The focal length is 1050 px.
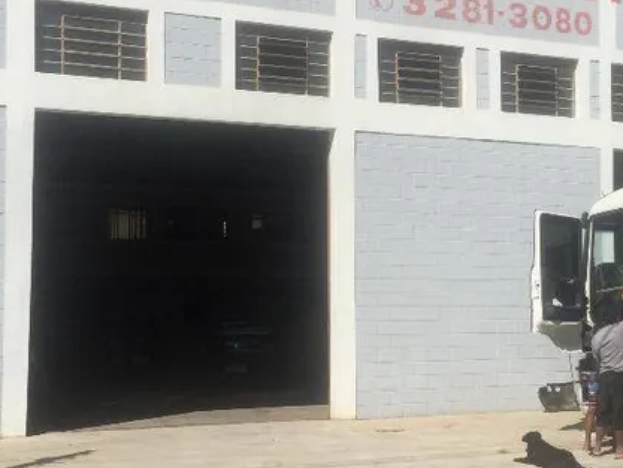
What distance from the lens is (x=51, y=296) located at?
86.0 ft

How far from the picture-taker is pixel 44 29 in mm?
14718

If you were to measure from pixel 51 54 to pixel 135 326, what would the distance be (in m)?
14.4

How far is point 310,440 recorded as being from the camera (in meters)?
13.7

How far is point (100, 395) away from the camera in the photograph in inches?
805

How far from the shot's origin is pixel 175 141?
18.7 meters

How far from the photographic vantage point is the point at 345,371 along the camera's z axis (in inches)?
617

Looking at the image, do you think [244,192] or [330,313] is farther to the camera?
[244,192]

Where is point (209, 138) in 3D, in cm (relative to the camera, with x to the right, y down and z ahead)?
(-172, -163, 1811)

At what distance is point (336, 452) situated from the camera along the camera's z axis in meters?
12.7

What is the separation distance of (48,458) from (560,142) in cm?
944

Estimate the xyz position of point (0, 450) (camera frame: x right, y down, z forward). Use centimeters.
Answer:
(-381, 267, 1315)

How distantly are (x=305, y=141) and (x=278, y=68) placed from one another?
75.3 inches

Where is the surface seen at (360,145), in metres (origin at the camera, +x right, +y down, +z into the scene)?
(0.76, -1.34, 15.93)

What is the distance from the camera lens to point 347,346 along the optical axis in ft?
51.6

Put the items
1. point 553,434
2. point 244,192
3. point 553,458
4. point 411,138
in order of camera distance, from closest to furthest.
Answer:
point 553,458, point 553,434, point 411,138, point 244,192

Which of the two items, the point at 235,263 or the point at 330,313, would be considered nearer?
the point at 330,313

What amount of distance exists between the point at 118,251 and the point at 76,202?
6.22 ft

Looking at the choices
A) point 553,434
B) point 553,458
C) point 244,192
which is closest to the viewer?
point 553,458

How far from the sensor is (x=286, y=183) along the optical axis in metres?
25.8

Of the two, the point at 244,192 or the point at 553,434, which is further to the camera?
the point at 244,192

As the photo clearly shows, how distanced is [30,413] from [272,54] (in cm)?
653

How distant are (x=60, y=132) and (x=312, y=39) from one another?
4.68 meters
